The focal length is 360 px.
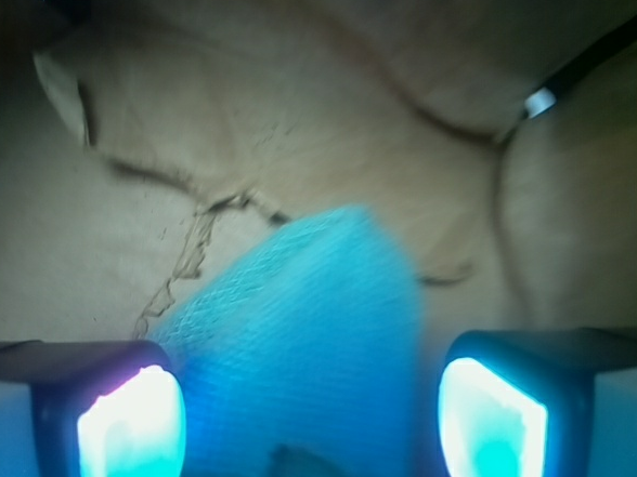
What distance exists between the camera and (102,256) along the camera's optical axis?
10.0 cm

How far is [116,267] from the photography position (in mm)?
99

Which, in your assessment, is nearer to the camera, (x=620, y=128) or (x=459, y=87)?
(x=620, y=128)

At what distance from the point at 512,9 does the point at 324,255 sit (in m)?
0.077

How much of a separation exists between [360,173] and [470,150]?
37mm

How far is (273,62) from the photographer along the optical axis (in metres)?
0.120

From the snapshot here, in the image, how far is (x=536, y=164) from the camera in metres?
0.103

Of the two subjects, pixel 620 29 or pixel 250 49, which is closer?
pixel 620 29

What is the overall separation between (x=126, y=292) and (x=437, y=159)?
10.3 cm

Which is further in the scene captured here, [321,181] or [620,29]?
[321,181]

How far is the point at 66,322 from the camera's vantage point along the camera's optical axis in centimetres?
9.3

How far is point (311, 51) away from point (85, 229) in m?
0.092

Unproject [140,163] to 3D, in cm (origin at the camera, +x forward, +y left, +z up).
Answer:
(10.2, 5.2, 2.2)

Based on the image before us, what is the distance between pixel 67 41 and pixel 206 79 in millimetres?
47

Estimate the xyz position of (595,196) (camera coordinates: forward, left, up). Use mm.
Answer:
(87, -69, 10)

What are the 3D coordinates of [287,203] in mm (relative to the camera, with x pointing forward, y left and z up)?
(109, 9, 11)

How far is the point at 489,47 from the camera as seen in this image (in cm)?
9.7

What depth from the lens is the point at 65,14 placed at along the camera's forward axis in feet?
0.355

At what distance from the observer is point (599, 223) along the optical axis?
0.085m

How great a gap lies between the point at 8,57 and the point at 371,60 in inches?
4.63

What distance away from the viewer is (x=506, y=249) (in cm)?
10.7
